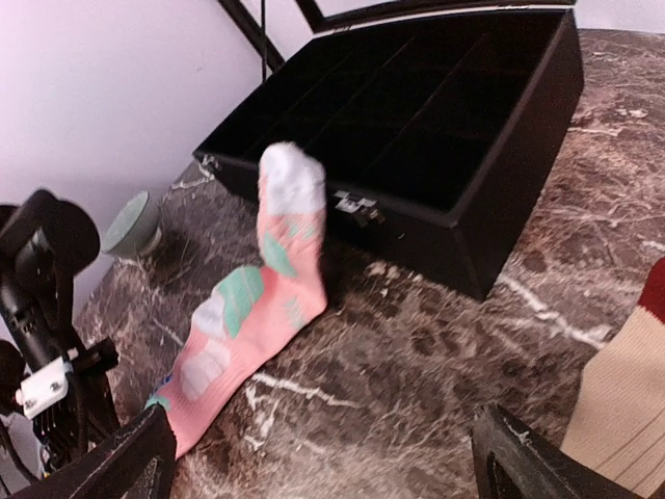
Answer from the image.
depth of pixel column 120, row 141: 22 in
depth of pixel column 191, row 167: 24 in
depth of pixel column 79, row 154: 21 in
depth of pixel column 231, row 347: 10 in
